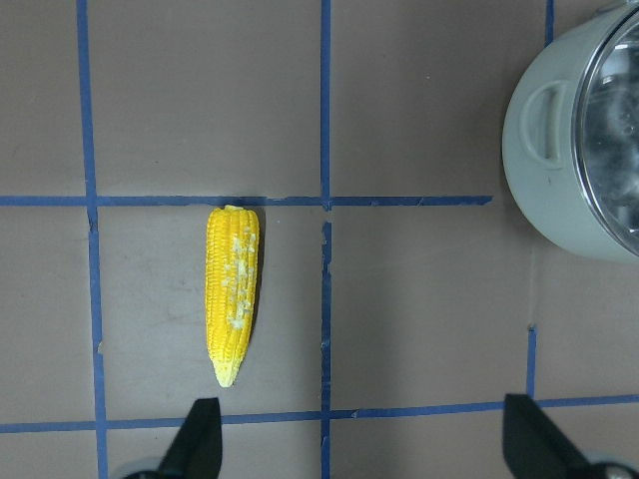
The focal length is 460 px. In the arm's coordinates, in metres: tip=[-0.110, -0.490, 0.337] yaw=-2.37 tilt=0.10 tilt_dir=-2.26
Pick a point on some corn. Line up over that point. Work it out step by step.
Corn: pixel (234, 227)
Spot straight below the gripper: (301, 264)
Error right in the picture ≈ -0.067 m
Error up in the picture ≈ 0.044 m
Picture right, in the arm's axes = (cos(yaw), sin(yaw)) = (cos(-2.37), sin(-2.37)) = (-0.717, -0.697)
Picture up, in the arm's axes = (-sin(yaw), cos(yaw)) = (0.697, -0.717)
Move = error right × picture right + error up × picture up = -0.067 × (-0.717, -0.697) + 0.044 × (0.697, -0.717) = (0.079, 0.015) m
New position = tip + move = (-0.110, -0.490) + (0.079, 0.015) = (-0.031, -0.475) m
Distance to move = √(0.079² + 0.015²) = 0.080 m
Lined up to begin with (within 0.02 m)? 0.080 ≥ 0.02, so no
